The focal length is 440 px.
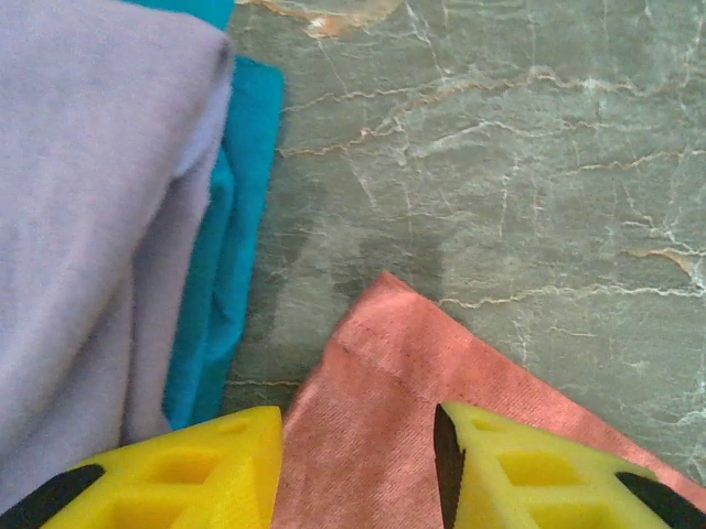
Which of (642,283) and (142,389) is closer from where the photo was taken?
(142,389)

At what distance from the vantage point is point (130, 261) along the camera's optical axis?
71 millimetres

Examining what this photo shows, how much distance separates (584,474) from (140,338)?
73 millimetres

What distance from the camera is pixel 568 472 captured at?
6.5 centimetres

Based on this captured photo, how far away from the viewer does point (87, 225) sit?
0.060 metres

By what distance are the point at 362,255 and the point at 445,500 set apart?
5.9cm

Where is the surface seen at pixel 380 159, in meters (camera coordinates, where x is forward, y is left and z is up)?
(0.114, -0.009, 0.028)

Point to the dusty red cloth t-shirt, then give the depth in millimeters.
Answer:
(375,364), 111 millimeters

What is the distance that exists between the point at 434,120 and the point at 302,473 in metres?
0.097

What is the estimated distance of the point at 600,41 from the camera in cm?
11.0

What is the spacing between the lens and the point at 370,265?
0.373 ft

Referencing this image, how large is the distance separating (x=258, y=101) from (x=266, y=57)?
0.019 meters

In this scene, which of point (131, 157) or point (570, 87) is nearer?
point (131, 157)

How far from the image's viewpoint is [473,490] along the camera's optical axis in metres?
0.064

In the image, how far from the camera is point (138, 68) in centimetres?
6.4

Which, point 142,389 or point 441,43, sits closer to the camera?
point 142,389

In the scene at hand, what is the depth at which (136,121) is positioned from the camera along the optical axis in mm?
63

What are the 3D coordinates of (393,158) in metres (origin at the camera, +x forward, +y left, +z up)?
(0.114, -0.012, 0.028)

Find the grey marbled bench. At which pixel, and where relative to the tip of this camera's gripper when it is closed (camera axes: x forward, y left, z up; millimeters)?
(496, 165), offset (18, -37, 60)
